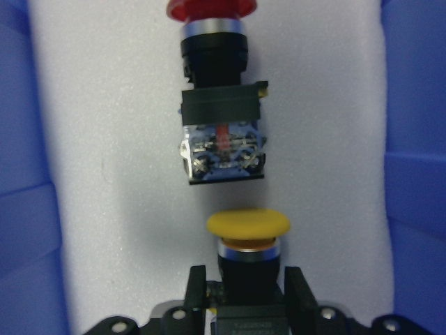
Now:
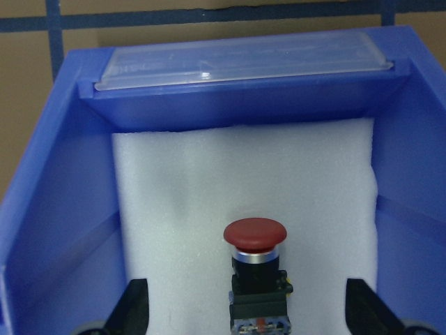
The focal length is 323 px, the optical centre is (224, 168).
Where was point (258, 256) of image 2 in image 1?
[215, 22]
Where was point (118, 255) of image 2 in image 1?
[22, 64]
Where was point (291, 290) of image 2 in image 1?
[265, 86]
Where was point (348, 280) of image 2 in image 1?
on the gripper
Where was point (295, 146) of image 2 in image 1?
out of view
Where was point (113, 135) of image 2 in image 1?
out of view
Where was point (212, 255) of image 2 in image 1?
[159, 73]
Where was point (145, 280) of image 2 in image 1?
on the gripper
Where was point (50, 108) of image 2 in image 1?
out of view
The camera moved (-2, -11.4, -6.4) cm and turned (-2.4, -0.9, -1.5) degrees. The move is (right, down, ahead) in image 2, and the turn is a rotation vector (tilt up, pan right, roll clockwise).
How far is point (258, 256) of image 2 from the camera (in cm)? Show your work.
Same point in image 1: (215, 22)
Lens distortion: small
Without the rotation = (215, 22) rotated by (2.4, 0.9, 1.5) degrees = (224, 5)
Shift in y = 5 − 256 = -251 px
Pixels from centre = 5 − 168 = -163 px
Depth = (focal length × move down − pixels from centre × move ahead) ÷ shift = (323 × (-11.4) − (-163) × (-6.4)) ÷ (-251) = (-3682.2 − 1043.2) ÷ (-251) = -4725.4 ÷ (-251) = 18.8 cm
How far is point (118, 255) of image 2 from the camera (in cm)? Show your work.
Same point in image 1: (22, 64)
Lens distortion: small
Without the rotation = (22, 64) rotated by (2.4, 0.9, 1.5) degrees = (29, 45)
Shift in y = 45 − 255 = -210 px
Pixels from centre = 45 − 168 = -123 px
Depth = (focal length × move down − pixels from centre × move ahead) ÷ shift = (323 × (-11.4) − (-123) × (-6.4)) ÷ (-210) = (-3682.2 − 787.2) ÷ (-210) = -4469.4 ÷ (-210) = 21.3 cm
